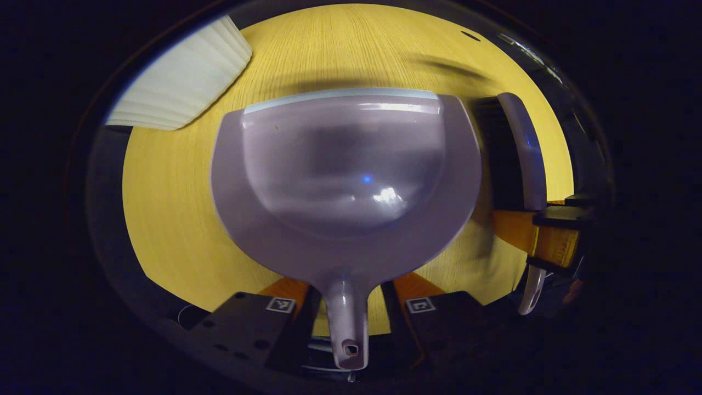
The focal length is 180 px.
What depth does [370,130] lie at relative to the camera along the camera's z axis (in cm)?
12.6

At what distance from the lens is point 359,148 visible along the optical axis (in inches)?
5.13

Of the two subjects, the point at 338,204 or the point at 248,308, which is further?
the point at 338,204

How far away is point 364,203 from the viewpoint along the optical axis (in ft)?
0.446

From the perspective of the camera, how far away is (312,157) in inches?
5.21

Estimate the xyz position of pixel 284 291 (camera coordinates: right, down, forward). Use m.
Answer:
(-0.041, 0.065, 0.088)

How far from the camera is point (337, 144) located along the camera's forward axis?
13.0cm

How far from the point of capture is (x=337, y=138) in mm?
128

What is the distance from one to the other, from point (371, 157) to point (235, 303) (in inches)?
5.75

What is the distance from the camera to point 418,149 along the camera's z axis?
0.128 meters

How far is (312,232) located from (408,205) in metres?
0.082

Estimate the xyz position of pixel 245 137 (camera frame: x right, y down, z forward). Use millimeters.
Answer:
(-95, -63, 127)

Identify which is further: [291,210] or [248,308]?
[291,210]

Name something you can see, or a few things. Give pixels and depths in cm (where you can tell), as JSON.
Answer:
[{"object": "white ribbed garbage bin", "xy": [181, 82]}, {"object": "yellow wooden desktop", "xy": [165, 209]}, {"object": "broom", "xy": [521, 147]}, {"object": "pale lilac dustpan", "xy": [346, 165], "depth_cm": 13.3}]

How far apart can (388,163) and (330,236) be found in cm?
8.0

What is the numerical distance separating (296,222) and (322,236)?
2.5 centimetres

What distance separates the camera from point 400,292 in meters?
0.085
